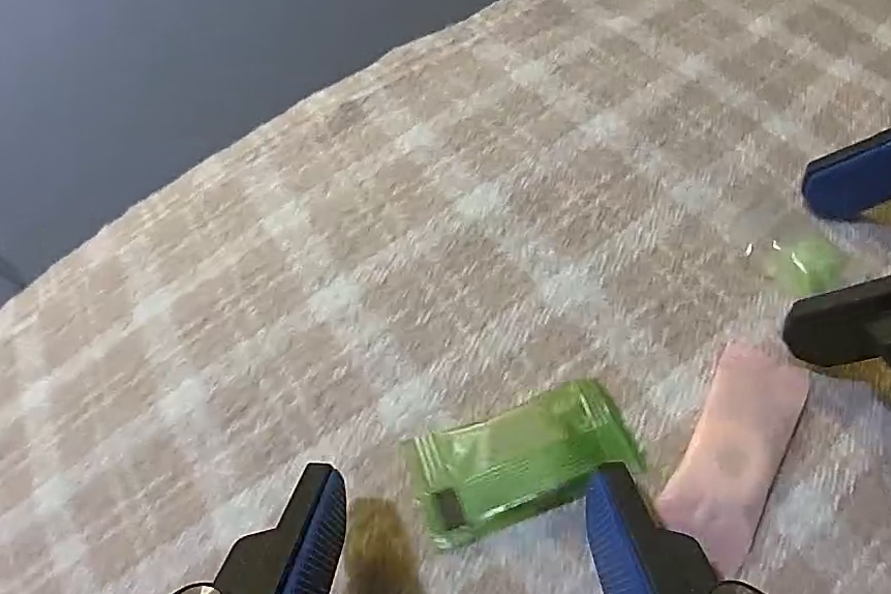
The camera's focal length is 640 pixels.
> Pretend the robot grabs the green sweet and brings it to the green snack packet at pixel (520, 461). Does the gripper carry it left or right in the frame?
Left.
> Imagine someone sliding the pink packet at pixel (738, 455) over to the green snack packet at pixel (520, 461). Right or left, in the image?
Left.
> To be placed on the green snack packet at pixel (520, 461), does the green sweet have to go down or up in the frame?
Down.
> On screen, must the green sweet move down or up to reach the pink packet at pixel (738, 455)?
Down.
